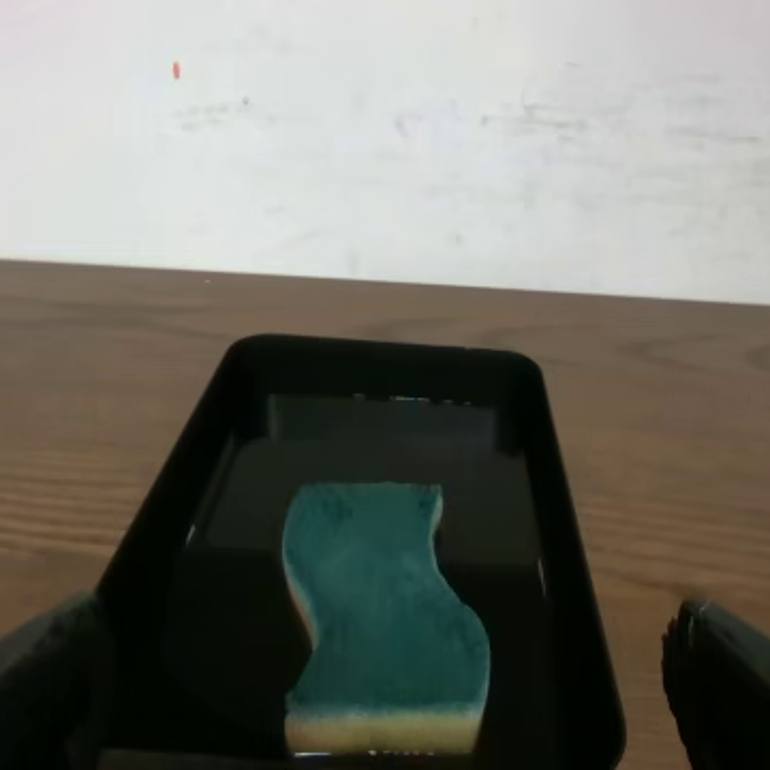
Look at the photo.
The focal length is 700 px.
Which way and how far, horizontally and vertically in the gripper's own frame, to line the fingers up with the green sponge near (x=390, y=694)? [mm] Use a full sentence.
The alignment correction needed for the green sponge near (x=390, y=694) in the end effector's frame is 1 millimeter to the left and 129 millimeters down.
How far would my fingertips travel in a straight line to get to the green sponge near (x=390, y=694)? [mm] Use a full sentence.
Measured from the fingertips, the green sponge near (x=390, y=694) is 162 millimeters away.
